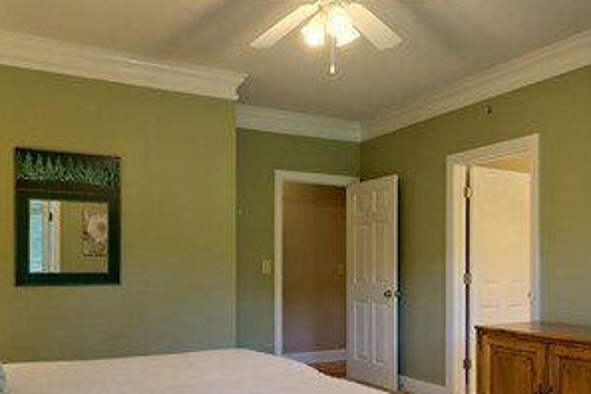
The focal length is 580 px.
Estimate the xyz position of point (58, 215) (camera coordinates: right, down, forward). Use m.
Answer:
(-1.58, 0.16, 4.12)

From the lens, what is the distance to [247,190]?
218 inches

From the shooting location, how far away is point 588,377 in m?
2.88

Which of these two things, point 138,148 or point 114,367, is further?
point 138,148

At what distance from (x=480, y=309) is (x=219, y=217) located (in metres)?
2.27

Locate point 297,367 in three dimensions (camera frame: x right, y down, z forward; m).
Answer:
(0.02, 0.80, 2.63)

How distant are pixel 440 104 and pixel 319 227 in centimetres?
304

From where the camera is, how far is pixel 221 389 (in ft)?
7.20

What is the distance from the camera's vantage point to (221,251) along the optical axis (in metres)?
4.58

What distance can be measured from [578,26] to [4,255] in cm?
388

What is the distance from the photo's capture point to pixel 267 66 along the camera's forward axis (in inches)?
173

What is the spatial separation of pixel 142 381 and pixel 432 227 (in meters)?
3.21

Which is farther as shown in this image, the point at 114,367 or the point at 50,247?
the point at 50,247

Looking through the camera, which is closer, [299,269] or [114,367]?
[114,367]

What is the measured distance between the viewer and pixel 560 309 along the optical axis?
3.72 meters

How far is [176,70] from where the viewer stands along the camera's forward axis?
4.49m

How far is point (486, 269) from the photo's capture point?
4750mm

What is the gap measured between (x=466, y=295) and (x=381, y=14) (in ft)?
7.94

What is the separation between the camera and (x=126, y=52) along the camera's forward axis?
4262mm

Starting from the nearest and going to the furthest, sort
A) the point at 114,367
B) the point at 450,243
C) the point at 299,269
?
the point at 114,367, the point at 450,243, the point at 299,269

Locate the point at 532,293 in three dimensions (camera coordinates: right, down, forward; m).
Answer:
(1.69, 0.69, 3.94)

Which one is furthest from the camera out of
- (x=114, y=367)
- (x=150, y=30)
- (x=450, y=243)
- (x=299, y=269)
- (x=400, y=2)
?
(x=299, y=269)

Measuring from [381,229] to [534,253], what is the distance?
1.72 metres
